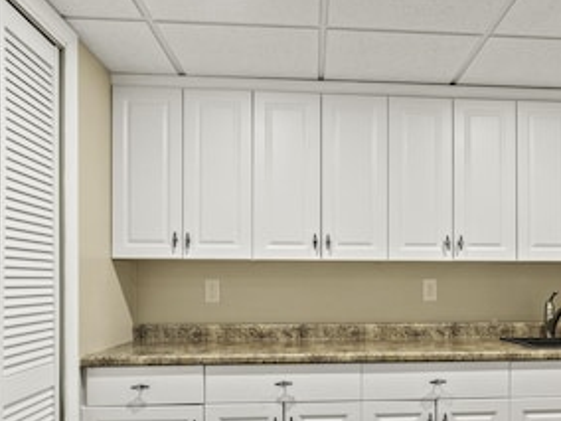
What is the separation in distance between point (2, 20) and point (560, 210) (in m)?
2.43

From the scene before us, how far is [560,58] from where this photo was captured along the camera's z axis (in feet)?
8.00

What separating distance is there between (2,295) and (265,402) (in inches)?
41.3

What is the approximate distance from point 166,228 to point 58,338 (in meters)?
0.75

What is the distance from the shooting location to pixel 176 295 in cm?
313

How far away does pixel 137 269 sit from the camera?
3.15 meters

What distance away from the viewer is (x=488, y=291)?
3054 millimetres

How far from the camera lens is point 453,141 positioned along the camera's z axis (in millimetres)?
2861

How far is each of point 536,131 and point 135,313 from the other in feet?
7.39

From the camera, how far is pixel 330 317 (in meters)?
3.07

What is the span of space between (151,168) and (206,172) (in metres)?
0.25

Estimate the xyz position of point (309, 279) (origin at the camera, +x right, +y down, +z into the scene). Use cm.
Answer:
(16, 38, 311)

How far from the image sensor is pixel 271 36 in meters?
2.40

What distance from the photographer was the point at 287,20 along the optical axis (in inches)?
88.2

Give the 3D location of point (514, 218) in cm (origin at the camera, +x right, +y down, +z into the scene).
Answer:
(118, 4, 280)

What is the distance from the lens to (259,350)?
266 centimetres

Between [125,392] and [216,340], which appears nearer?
[125,392]

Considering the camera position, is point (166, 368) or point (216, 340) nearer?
point (166, 368)

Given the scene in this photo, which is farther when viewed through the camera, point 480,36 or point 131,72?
point 131,72

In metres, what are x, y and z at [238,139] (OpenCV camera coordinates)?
(-0.18, -0.32, 2.89)

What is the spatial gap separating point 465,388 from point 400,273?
2.82 ft
